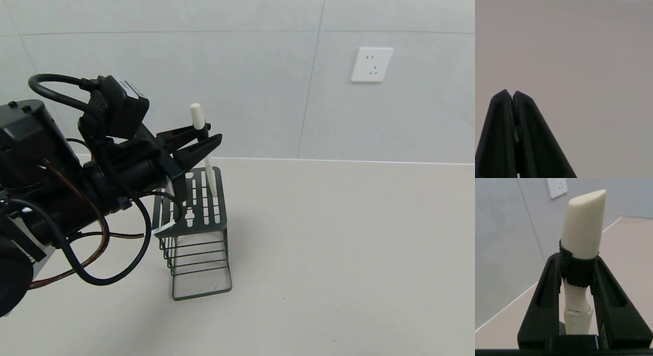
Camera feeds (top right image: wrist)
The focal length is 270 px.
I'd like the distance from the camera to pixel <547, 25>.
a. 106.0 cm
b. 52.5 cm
b

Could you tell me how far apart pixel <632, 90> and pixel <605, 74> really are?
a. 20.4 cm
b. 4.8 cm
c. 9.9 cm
b

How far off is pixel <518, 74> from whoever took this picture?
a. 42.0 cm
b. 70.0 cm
a

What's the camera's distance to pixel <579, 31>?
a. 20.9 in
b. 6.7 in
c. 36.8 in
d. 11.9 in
a

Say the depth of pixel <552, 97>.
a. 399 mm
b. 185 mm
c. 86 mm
a

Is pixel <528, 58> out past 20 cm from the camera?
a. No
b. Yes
b

